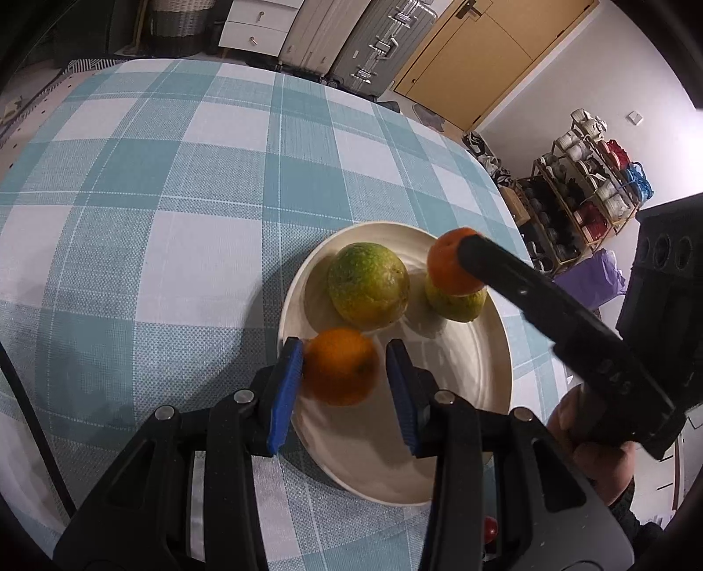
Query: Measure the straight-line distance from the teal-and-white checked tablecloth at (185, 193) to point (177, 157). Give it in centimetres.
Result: 4.4 centimetres.
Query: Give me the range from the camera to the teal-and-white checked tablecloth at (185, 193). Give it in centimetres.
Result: 16.7 centimetres.
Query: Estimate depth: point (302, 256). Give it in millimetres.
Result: 192 millimetres.
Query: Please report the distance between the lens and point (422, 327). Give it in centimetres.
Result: 20.8 centimetres.
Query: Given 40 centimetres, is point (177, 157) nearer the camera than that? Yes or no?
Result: Yes.
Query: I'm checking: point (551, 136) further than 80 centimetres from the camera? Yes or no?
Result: Yes.
